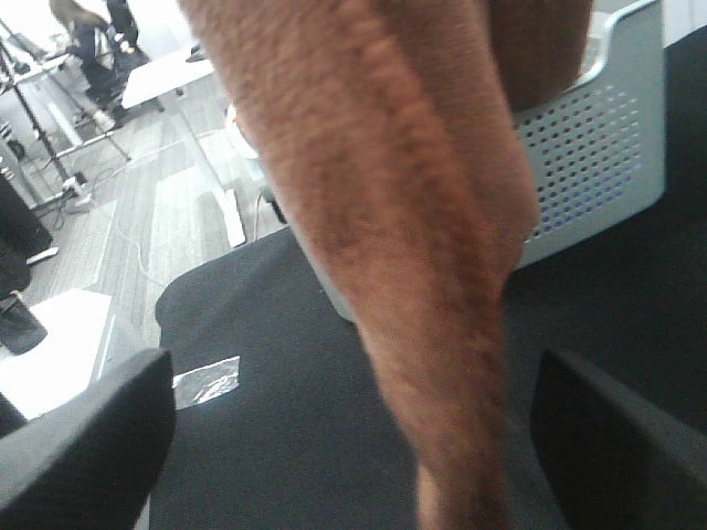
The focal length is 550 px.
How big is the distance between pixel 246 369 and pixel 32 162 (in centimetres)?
420.6

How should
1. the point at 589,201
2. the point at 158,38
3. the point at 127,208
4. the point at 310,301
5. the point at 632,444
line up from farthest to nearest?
the point at 158,38 > the point at 127,208 > the point at 310,301 > the point at 589,201 > the point at 632,444

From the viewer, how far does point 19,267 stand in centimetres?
268.8

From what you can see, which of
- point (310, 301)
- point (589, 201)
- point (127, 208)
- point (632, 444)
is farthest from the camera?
point (127, 208)

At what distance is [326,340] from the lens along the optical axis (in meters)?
0.507

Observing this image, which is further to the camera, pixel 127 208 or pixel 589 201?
pixel 127 208

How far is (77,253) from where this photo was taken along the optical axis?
2780mm

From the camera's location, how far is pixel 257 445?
0.436 m

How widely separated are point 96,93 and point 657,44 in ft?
14.308

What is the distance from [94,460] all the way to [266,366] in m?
0.435

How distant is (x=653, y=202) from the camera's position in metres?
0.486

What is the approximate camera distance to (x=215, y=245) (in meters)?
2.323

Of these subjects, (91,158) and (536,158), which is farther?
(91,158)

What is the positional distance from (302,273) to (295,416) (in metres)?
0.196

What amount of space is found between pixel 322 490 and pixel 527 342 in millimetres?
187

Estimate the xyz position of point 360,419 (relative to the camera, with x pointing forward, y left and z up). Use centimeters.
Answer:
(42.1, -0.5, -13.2)

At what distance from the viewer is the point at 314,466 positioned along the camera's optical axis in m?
0.402

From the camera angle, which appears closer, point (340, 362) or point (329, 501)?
point (329, 501)

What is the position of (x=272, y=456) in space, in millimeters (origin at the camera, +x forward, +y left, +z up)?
(423, 62, -160)

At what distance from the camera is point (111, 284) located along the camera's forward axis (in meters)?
2.373

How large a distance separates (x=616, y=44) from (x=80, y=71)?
4.383 metres

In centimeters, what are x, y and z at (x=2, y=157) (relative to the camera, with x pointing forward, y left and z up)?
(341.6, 214.7, 54.3)

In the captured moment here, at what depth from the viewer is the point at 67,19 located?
3681 millimetres
